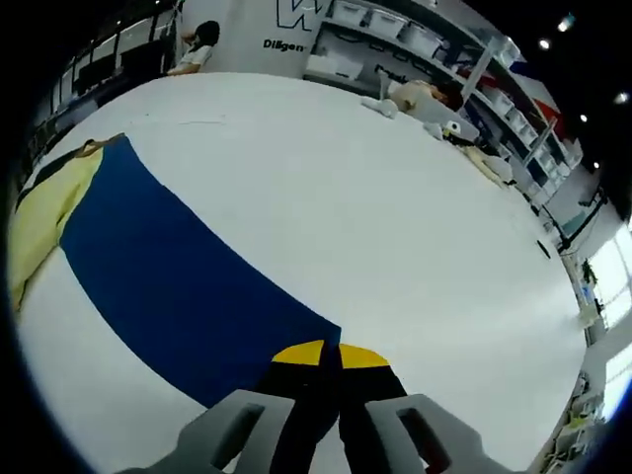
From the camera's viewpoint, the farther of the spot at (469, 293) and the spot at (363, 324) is the spot at (469, 293).
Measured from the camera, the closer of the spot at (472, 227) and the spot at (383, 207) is the spot at (383, 207).
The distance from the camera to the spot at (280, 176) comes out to 211 millimeters.
